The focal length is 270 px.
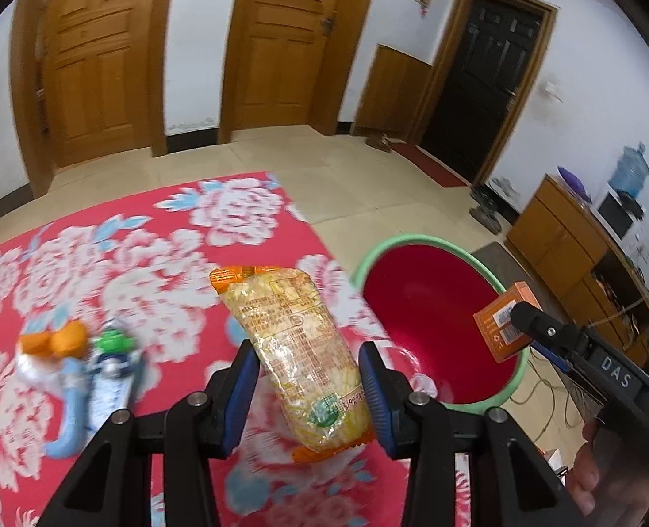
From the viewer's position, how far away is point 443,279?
0.39 meters

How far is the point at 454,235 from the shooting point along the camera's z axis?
4.759 ft

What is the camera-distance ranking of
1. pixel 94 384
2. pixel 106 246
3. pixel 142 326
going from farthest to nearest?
pixel 106 246 > pixel 142 326 > pixel 94 384

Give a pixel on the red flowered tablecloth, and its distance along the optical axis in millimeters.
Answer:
(147, 273), 215 millimeters

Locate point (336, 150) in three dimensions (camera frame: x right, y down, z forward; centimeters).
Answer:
(9.3, -83.5, 188.0)

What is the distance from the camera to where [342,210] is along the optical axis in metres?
1.34

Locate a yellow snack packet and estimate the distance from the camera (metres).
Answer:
[302,347], 0.108 metres

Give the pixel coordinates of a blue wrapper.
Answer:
(67, 414)

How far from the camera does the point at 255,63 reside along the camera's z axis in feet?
4.89

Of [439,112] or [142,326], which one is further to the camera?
[439,112]

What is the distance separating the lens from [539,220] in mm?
1272

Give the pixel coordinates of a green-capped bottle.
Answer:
[114,364]

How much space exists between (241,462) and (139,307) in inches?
5.90

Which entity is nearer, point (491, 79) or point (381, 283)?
point (381, 283)

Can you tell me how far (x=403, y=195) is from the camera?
63.85 inches

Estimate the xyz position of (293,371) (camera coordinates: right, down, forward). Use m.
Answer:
(-0.012, 0.043, 0.101)

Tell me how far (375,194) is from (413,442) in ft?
5.13

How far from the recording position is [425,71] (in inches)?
76.48

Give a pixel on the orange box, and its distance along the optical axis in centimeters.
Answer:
[503,323], 16.3 centimeters

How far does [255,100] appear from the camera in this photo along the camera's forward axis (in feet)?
5.66

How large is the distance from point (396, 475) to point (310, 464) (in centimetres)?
6.4

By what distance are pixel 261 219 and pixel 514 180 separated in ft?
7.46
